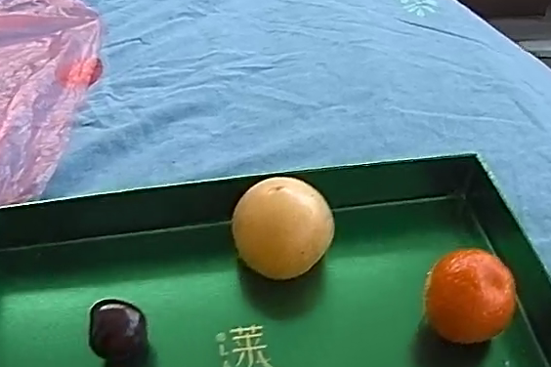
For the pale round fruit at x=281, y=222, the width is 2 inches.
Depth-wise, of the blue bedspread at x=266, y=36 and the pale round fruit at x=281, y=222, the nearer is the pale round fruit.
